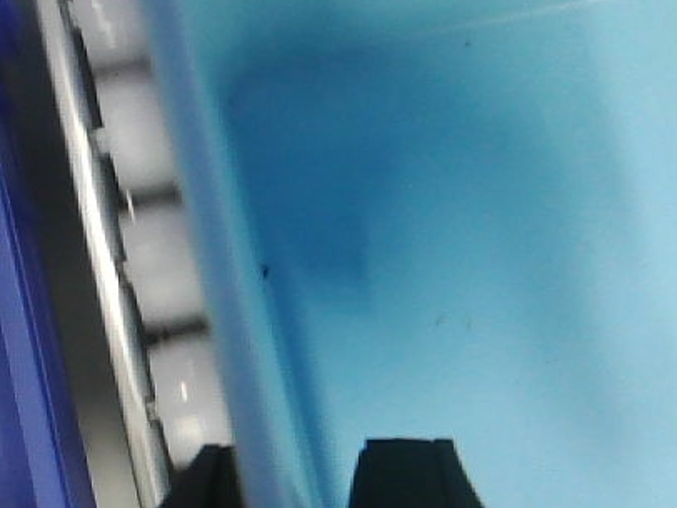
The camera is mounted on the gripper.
How far away does the roller track seen at column 124, row 147 sit from the point where this was shot?
Answer:
about 22.8 centimeters
How far away does the spot at pixel column 572, row 460 sit from the point where this was shot?
Answer:
about 19.9 centimeters
How far away does the spot at pixel column 416, row 327 sit from the point where this was shot?
Answer:
about 20.2 centimeters
How far away does the spot at pixel column 254, row 199 sit from the point where this was shot?
Answer:
about 21.5 centimeters
How far away does the spot at pixel column 566, row 255 sit from the point where this was shot?
Answer:
about 20.2 centimeters
How far away does the spot at pixel column 115, row 310 sit from the point where this was shot?
Answer:
about 22.4 centimeters
